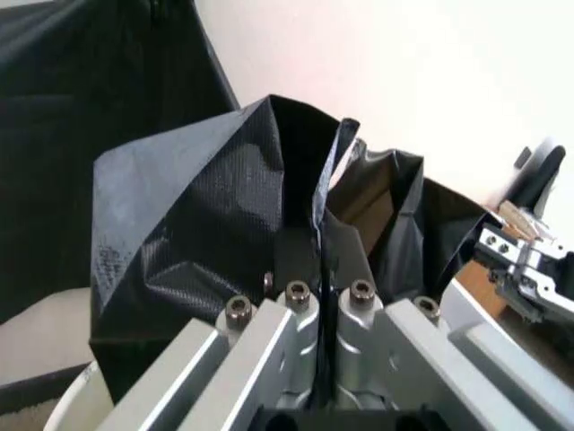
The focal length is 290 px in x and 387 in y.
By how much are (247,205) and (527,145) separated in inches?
77.57

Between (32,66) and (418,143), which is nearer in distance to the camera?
(32,66)

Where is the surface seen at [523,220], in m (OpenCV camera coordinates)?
(1.184, 0.014, 1.448)

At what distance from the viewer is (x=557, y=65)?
119.9 centimetres

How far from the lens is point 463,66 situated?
806 millimetres

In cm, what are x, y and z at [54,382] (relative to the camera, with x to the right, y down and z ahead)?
(-41.3, 22.1, 51.4)

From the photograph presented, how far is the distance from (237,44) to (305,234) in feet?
1.19

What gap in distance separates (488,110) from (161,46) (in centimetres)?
113.8

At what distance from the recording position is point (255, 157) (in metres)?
0.13

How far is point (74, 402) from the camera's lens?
302mm

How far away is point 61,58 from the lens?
0.28 meters

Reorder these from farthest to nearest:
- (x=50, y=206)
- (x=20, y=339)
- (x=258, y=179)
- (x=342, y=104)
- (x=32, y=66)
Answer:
(x=342, y=104) > (x=20, y=339) > (x=50, y=206) > (x=32, y=66) > (x=258, y=179)

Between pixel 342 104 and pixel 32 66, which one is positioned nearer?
pixel 32 66

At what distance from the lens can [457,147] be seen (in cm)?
105.3

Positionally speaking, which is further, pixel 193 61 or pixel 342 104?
pixel 342 104

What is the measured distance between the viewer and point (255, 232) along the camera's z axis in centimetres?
12.9

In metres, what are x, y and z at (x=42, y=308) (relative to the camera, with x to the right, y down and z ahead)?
(-0.370, 0.104, 0.438)

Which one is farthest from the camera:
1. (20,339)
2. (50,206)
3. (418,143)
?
(418,143)

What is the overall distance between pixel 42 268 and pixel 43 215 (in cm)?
6.6

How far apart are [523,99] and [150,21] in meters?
1.44

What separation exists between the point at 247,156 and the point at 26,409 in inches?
24.71

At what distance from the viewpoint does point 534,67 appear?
109.3 cm

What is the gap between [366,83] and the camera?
61.4cm
